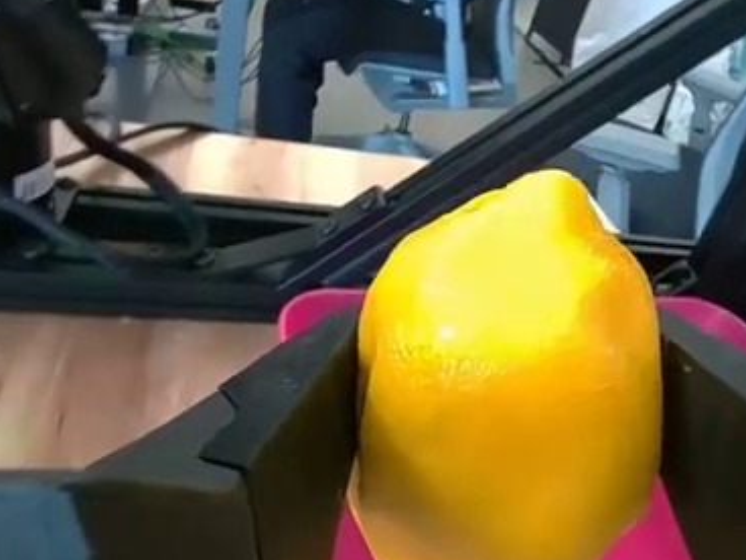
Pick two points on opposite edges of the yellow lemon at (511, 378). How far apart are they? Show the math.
Actual span ≈ 4.0 cm
Edge pixels: (361, 378), (659, 378)
Span in the image = 659 - 361 = 298 px
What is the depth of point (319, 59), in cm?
172.9
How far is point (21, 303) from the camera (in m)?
0.265
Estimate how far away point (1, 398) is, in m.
0.231
